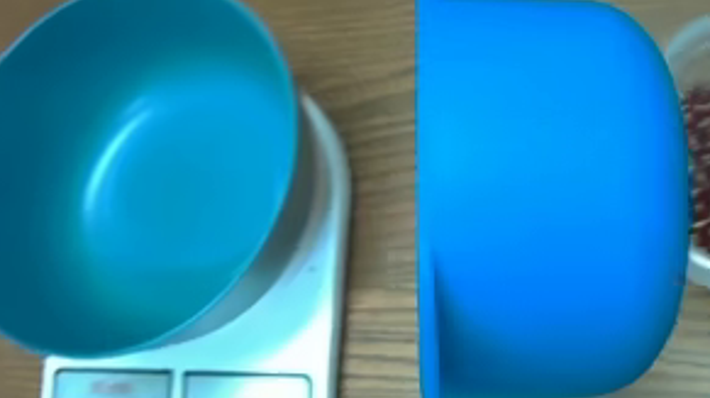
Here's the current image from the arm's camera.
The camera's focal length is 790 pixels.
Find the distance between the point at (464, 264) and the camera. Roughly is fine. 0.10 meters.
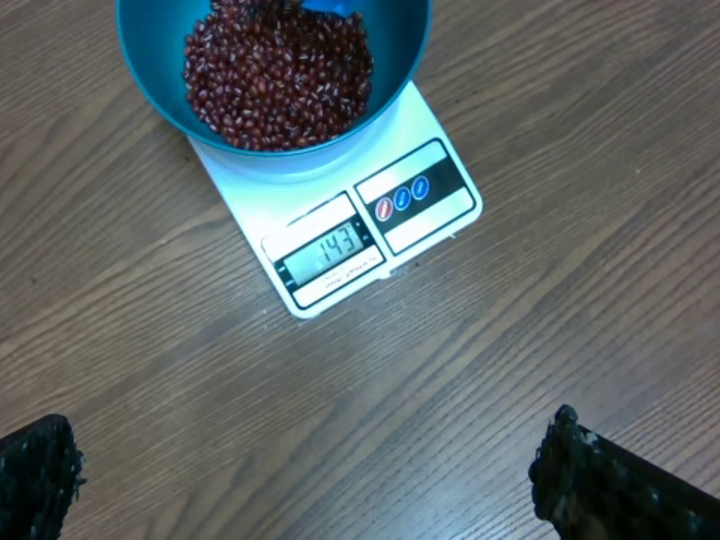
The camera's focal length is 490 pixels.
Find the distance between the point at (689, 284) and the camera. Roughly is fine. 0.37 meters.
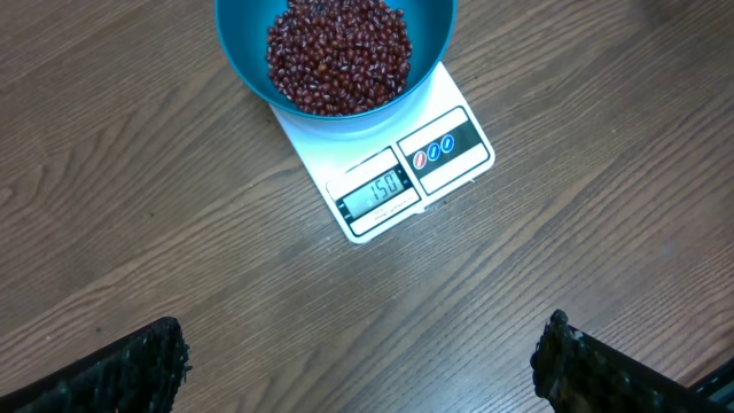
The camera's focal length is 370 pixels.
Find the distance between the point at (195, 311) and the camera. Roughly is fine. 0.34 meters.
